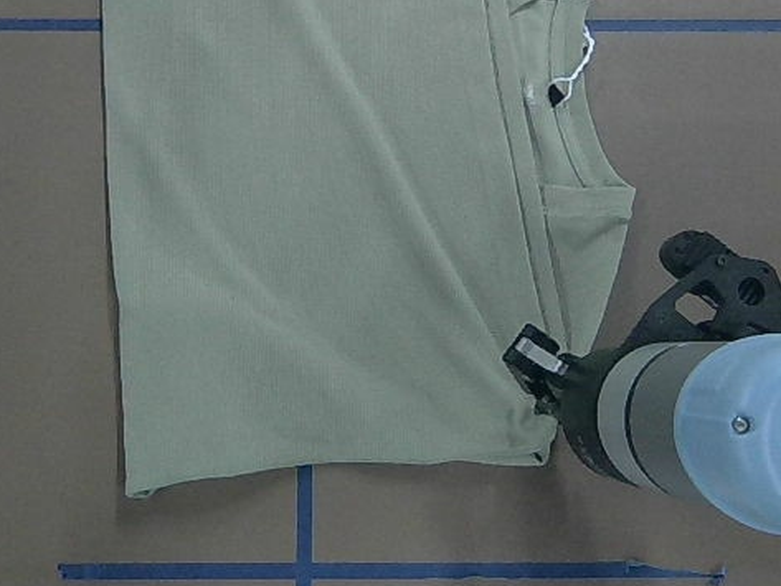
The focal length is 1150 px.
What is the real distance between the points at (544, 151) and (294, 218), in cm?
19.2
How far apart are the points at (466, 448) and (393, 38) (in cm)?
31.4
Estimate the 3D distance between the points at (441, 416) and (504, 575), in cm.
11.0
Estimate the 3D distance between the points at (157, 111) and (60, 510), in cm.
28.8
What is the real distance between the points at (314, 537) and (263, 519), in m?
0.04
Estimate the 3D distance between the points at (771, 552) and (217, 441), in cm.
37.4
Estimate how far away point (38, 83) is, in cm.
88.5
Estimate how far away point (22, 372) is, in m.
0.80
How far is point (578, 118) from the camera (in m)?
0.87
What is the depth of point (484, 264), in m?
0.83
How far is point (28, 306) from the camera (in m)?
0.82
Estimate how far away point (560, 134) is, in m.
0.86
